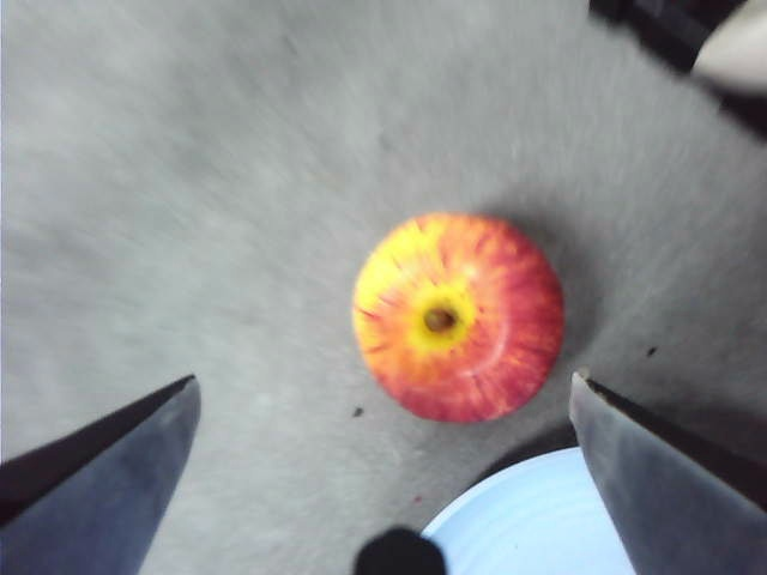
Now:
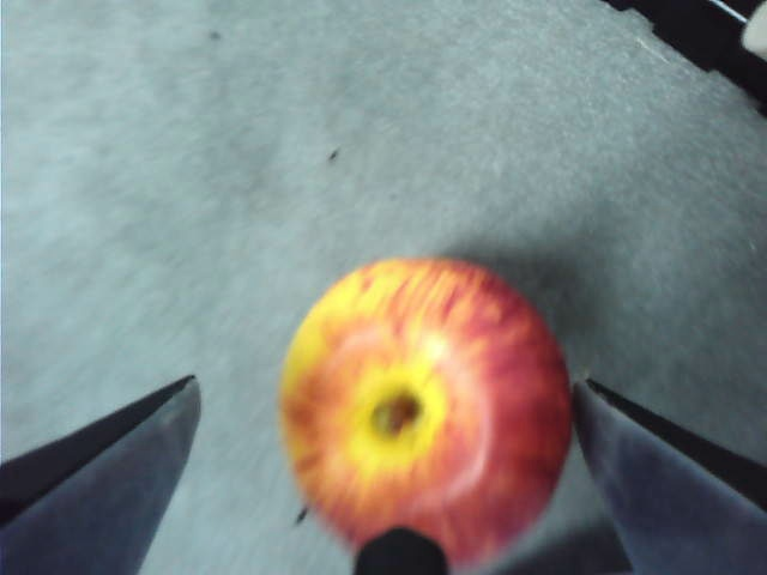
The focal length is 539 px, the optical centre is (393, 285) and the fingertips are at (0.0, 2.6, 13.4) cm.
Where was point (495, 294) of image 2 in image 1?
[513, 237]
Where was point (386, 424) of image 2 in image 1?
[434, 323]
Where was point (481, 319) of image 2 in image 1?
[502, 253]
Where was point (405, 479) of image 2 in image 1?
[447, 359]
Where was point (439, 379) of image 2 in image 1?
[472, 292]
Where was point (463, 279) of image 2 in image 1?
[490, 226]
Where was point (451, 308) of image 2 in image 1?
[481, 245]
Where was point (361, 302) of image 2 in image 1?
[419, 238]
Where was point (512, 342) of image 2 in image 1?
[523, 269]
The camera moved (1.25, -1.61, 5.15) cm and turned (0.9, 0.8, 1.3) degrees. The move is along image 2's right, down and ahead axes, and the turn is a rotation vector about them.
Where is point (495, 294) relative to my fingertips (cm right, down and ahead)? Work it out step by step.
In image 1: (513, 237)
Lens distortion: small
Without the rotation = (513, 237) rotated by (-0.9, -0.8, -1.3) degrees = (504, 243)
Shift in y = 243 − 294 = -51 px
Pixels from centre = 243 − 285 = -42 px
Depth = (focal length × move down − pixels from centre × move ahead) ÷ shift = (539 × (-1.61) − (-42) × 5.15) ÷ (-51) = (-867.79 − (-216.3)) ÷ (-51) = -651.49 ÷ (-51) = 12.8 cm
Right of the camera = (x − centre x) × depth ÷ focal length = (495 − 393) × 12.8 ÷ 539 = 2.4 cm
Down from the camera = (y − centre y) × depth ÷ focal length = (294 − 285) × 12.8 ÷ 539 = 0.2 cm
Offset = (right, down, depth) − fingertips = (2.4, 0.2, 12.8) − (0.0, 2.6, 13.4) = (2.4, -2.4, -0.6) cm
If I closed now, would that point be between the fingertips? no
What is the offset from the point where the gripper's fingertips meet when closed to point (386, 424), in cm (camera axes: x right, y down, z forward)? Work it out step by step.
In image 1: (434, 323)
Lens distortion: small
Without the rotation = (434, 323) rotated by (-0.9, -0.8, -1.3) degrees = (427, 331)
Shift in y = 331 − 424 = -93 px
Pixels from centre = 331 − 285 = 46 px
Depth = (focal length × move down − pixels from centre × move ahead) ÷ shift = (539 × (-1.61) − 46 × 5.15) ÷ (-93) = (-867.79 − 236.9) ÷ (-93) = -1104.69 ÷ (-93) = 11.9 cm
Right of the camera = (x − centre x) × depth ÷ focal length = (386 − 393) × 11.9 ÷ 539 = -0.2 cm
Down from the camera = (y − centre y) × depth ÷ focal length = (424 − 285) × 11.9 ÷ 539 = 3.1 cm
Offset = (right, down, depth) − fingertips = (-0.2, 3.1, 11.9) − (0.0, 2.6, 13.4) = (-0.2, 0.5, -1.5) cm
If I closed now, would that point be between the fingertips? yes
